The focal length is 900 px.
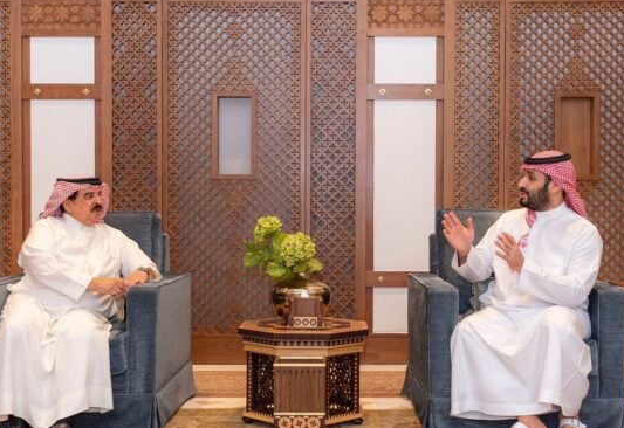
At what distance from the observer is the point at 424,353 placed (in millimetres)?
4041

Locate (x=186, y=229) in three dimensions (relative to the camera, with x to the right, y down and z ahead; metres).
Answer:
(-0.80, 0.10, 5.71)

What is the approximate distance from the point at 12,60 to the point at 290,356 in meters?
3.06

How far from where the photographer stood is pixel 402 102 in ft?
18.8

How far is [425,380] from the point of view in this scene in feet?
13.0

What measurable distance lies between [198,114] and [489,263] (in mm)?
2388

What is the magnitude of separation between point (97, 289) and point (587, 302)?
216 centimetres

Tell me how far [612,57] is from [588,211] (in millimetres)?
972

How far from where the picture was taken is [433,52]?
18.9 ft

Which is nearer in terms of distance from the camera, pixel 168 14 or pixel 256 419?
pixel 256 419

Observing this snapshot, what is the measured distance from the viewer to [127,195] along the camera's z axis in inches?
224

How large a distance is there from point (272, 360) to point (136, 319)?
0.68 metres

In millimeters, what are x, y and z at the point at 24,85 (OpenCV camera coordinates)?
(-1836, -817, 5717)

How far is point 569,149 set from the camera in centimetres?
576

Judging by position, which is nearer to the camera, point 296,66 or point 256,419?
point 256,419

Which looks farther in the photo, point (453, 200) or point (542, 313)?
point (453, 200)

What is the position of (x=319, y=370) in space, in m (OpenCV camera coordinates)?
(0.03, 0.66, 3.76)

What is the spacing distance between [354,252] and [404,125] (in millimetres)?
863

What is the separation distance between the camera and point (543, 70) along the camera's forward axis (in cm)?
572

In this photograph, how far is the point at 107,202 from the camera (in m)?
4.29

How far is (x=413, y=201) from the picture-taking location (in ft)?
18.9
